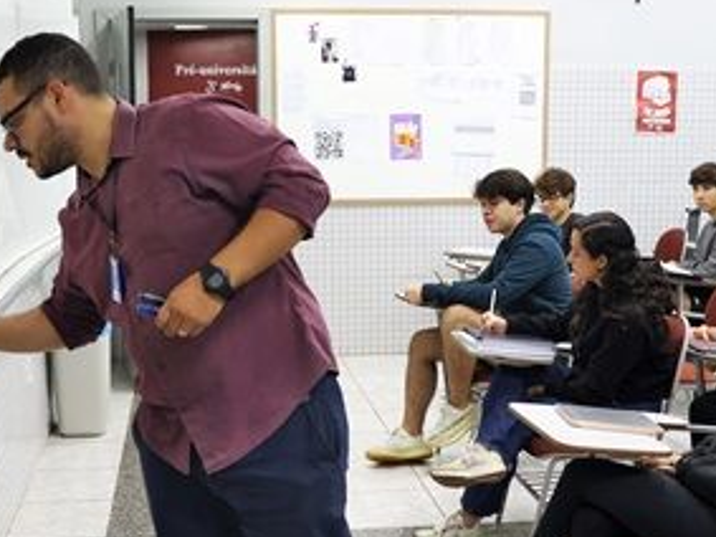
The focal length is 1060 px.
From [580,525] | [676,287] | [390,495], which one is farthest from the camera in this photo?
[676,287]

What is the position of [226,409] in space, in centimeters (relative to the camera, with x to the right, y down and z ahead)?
(-22, 24, 180)

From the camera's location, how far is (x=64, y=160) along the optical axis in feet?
5.94

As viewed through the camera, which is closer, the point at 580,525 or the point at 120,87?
the point at 580,525

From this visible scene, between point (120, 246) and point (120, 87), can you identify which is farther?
point (120, 87)

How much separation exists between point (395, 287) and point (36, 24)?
3361mm

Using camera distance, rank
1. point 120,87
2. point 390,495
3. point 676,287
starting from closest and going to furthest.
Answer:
1. point 390,495
2. point 676,287
3. point 120,87

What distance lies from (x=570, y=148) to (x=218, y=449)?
17.6 ft

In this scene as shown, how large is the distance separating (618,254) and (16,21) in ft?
6.82

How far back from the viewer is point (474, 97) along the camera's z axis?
664cm

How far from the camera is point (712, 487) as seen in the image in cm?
229

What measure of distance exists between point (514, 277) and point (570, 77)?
3.12m

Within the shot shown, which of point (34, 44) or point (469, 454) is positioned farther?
point (469, 454)

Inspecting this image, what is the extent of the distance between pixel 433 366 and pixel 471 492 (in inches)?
39.0

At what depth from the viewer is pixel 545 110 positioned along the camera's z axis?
264 inches

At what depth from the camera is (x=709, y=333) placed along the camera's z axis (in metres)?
3.92

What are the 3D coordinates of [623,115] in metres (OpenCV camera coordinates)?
(1.70, -0.98, 6.80)

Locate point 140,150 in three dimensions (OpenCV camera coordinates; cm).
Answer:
(-37, -20, 181)

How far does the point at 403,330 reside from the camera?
22.3 ft

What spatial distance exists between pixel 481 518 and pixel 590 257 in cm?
101

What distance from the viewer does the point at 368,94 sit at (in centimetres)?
655

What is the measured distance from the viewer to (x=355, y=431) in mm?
4968

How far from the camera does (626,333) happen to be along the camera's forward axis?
313 centimetres
